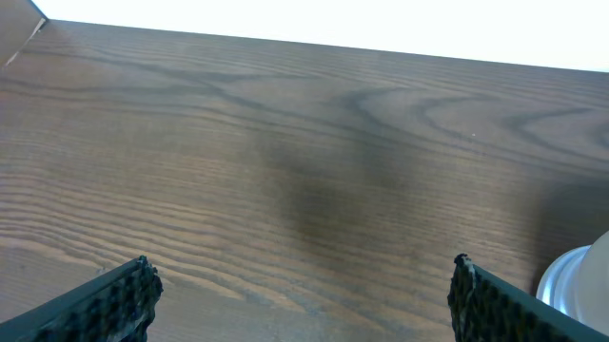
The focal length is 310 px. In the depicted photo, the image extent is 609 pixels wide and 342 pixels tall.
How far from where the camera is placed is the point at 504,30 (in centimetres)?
37.4

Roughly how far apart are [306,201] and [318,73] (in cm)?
18.6

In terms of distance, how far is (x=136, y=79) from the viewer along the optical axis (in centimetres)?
43.2

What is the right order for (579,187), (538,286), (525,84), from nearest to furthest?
(538,286) < (579,187) < (525,84)

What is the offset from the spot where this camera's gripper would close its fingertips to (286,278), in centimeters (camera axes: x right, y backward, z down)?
(-1.9, -20.4, 7.1)

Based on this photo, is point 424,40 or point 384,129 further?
point 424,40

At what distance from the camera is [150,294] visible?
95 mm

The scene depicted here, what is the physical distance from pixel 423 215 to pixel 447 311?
0.303ft

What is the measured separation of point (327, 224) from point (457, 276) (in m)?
0.227

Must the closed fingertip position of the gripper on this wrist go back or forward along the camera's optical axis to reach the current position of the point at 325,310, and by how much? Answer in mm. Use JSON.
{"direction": "forward", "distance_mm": 190}

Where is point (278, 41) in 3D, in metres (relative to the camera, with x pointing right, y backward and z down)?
(-0.042, -0.451, -0.191)

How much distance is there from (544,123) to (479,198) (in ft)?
0.450

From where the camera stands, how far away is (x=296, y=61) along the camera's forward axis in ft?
1.415

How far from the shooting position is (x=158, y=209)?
340mm

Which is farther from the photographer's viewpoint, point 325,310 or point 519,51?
point 519,51

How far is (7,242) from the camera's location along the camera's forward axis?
0.331 m

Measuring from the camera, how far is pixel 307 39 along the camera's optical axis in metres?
0.444

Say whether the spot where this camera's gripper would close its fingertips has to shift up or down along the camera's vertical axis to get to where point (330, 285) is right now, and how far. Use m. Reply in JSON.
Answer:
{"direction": "down", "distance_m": 0.075}

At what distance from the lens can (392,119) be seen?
0.379m

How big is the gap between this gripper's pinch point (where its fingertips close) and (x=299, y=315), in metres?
0.214

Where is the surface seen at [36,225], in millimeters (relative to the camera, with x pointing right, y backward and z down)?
(-300, -338, 60)

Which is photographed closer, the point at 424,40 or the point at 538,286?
the point at 538,286

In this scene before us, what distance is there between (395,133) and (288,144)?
128mm

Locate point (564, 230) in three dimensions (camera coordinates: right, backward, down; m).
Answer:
(0.258, -0.306, 0.059)

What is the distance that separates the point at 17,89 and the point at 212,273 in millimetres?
406

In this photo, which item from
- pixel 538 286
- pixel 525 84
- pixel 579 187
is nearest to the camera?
pixel 538 286

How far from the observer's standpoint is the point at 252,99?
0.404 m
